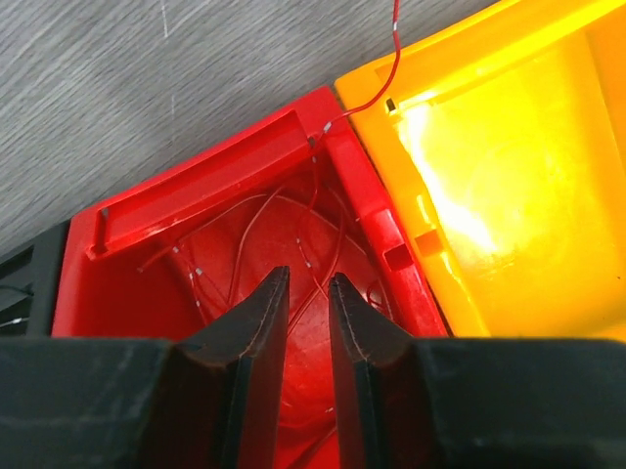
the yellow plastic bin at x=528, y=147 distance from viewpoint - 0.175 metres
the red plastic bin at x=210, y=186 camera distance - 0.144 metres
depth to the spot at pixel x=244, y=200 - 0.179 metres
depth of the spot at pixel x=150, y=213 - 0.147 metres
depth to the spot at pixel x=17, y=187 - 0.187 metres
